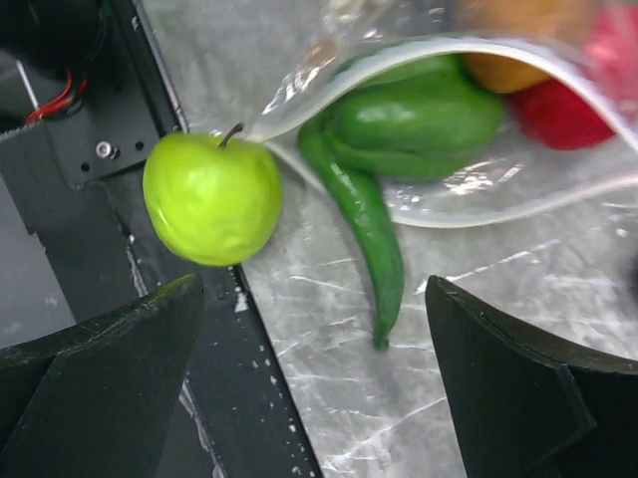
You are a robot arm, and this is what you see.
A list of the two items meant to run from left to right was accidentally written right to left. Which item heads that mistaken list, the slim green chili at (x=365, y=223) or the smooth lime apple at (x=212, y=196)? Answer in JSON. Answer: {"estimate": "the slim green chili"}
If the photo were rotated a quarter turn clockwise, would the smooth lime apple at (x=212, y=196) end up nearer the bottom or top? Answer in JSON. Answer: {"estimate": "top"}
